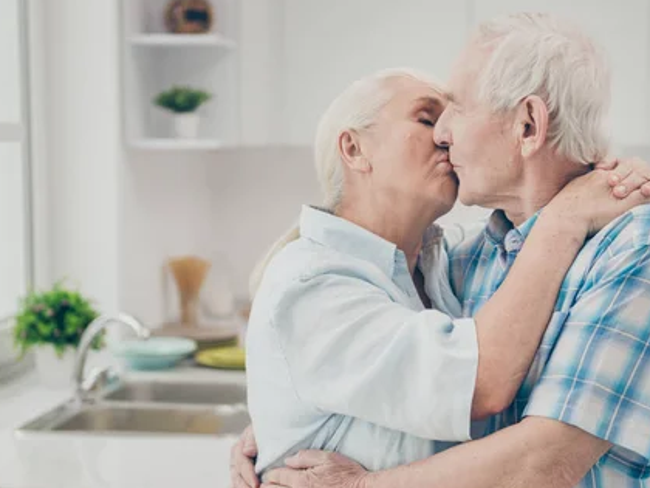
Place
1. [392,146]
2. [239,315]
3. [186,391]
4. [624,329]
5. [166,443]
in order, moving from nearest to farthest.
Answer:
[624,329], [392,146], [166,443], [186,391], [239,315]

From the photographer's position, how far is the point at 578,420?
4.72 feet

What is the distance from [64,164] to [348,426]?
218 centimetres

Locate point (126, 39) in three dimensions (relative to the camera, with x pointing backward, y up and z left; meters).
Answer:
(-3.66, 0.62, 0.60)

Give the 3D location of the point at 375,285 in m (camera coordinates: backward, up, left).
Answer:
(-1.67, -0.06, -0.07)

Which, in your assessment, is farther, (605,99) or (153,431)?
(153,431)

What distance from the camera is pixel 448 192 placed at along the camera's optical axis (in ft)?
5.83

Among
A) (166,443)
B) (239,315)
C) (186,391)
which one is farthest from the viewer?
(239,315)

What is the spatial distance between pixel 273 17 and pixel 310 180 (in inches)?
29.6

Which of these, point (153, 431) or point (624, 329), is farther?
point (153, 431)

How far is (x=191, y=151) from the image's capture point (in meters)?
4.49

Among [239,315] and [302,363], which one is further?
[239,315]

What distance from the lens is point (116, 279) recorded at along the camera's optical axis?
3.61m

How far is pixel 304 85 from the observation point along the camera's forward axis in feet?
13.9

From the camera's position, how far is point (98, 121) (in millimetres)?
3592

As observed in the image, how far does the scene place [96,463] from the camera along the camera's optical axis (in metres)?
2.57

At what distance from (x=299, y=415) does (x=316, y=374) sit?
11 cm

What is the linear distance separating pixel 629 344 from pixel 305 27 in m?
2.93

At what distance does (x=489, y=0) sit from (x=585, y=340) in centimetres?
283

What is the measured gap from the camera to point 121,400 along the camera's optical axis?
334 cm

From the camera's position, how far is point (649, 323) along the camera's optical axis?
1455 millimetres

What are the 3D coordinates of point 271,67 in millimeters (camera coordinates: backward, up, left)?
(-4221, 621, 188)

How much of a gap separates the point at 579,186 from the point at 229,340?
2.36m
